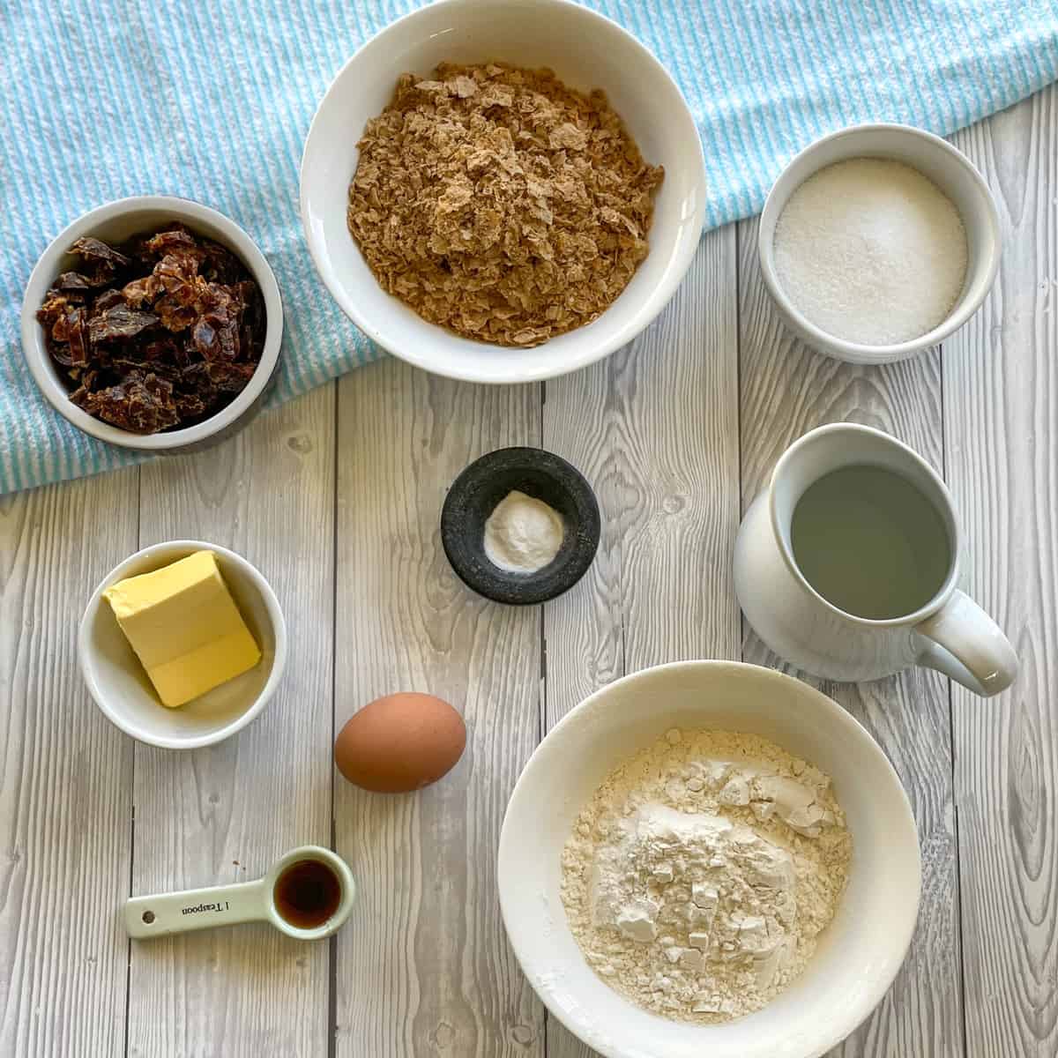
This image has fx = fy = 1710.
<question>Length of the straight line joining the white mug seen at [834, 626] and the white ceramic bowl seen at [120, 231]?
1. 23.1 centimeters 2. 33.2 centimeters</question>
<answer>2.</answer>
<question>Looking at this photo, what's the depth of the bowl of chopped date seen at [153, 324]?
1. 144.6 centimeters 2. 68.7 centimeters</question>
<answer>2.</answer>
<question>i need the depth for the white mug seen at [834, 626]
1. 117.3 centimeters 2. 36.8 centimeters 3. 65.7 centimeters</question>
<answer>3.</answer>
<question>Give an estimate of the distance between the black stone pinch bowl seen at [483, 502] and point [309, 603].
1. 8.7 centimeters 2. 18.0 centimeters</question>
<answer>1.</answer>
<question>i need the depth for point [463, 326]
1. 133.4 centimeters 2. 69.4 centimeters</question>
<answer>2.</answer>
